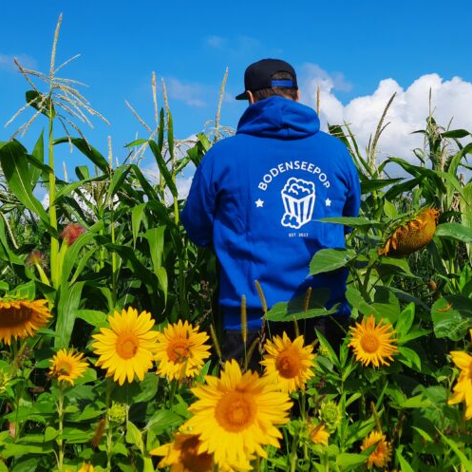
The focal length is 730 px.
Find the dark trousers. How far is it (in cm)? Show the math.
Pixel: (273, 330)
Opposite edges: (220, 349), (349, 323)
Size in the image = sqrt((349 - 220)**2 + (349 - 323)**2) = 132 px
Actual size ~ 40.2 cm
Depth = focal length * actual size / size in the image = 730 * 40.2 / 132 = 222.3 cm
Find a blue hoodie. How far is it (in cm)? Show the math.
Pixel: (273, 208)
Opposite edges: (252, 327), (287, 99)
Size in the image = sqrt((287 - 252)**2 + (327 - 99)**2) = 231 px
Actual size ~ 73.9 cm
Depth = focal length * actual size / size in the image = 730 * 73.9 / 231 = 233.5 cm
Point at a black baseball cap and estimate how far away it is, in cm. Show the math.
Pixel: (266, 75)
Opposite edges: (236, 97), (294, 70)
Size in the image = sqrt((294 - 236)**2 + (97 - 70)**2) = 64 px
Actual size ~ 23.5 cm
Depth = focal length * actual size / size in the image = 730 * 23.5 / 64 = 268.0 cm
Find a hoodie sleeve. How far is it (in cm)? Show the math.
Pixel: (199, 207)
Opposite edges: (198, 245), (205, 156)
Size in the image = sqrt((205 - 198)**2 + (245 - 156)**2) = 89 px
Actual size ~ 28.9 cm
Depth = focal length * actual size / size in the image = 730 * 28.9 / 89 = 237.0 cm
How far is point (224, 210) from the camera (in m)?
2.363
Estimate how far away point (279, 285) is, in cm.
230.1
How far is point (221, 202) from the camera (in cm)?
237.0
